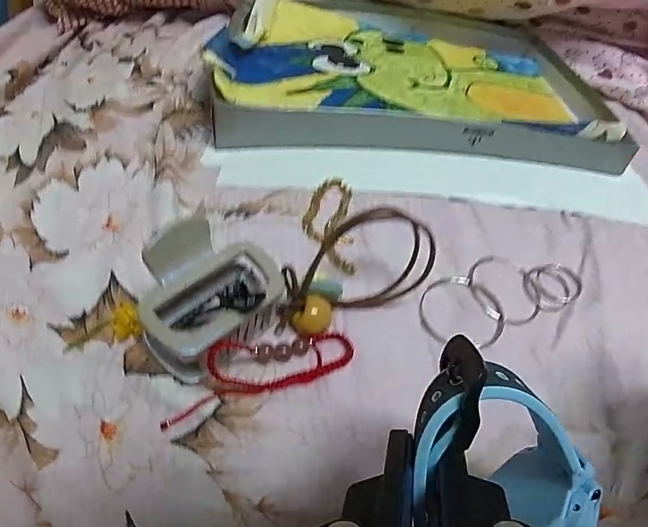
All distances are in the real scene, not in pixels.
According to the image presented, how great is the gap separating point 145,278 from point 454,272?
0.163m

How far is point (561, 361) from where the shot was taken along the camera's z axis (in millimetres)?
205

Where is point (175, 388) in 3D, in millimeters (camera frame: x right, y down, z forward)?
(-64, 49, 178)

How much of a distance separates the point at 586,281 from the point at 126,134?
1.092 ft

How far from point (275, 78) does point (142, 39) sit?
19.1 cm

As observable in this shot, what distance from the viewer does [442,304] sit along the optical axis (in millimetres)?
225

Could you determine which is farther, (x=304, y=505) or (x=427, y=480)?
(x=304, y=505)

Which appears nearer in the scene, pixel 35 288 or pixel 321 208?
pixel 35 288

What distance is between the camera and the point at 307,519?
14.6 centimetres

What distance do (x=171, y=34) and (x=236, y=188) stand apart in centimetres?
29.1

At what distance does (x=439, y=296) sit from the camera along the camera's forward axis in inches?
8.99

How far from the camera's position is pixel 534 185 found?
0.312 meters

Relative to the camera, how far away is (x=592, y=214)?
11.68 inches

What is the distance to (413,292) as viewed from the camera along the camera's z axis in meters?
0.229

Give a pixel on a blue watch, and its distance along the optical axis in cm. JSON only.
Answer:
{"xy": [547, 473], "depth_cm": 10.6}

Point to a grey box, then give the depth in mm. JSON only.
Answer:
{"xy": [417, 137], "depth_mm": 307}

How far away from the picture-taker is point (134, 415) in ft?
0.546

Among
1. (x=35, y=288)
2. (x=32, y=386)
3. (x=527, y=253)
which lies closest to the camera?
(x=32, y=386)

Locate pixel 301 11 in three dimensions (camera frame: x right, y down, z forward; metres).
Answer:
(-0.038, -0.274, 0.442)

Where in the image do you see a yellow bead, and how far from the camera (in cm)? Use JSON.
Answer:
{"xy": [313, 316], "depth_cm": 20.0}

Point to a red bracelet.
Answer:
(277,358)

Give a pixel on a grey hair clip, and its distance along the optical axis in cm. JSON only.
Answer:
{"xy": [203, 296], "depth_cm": 18.2}
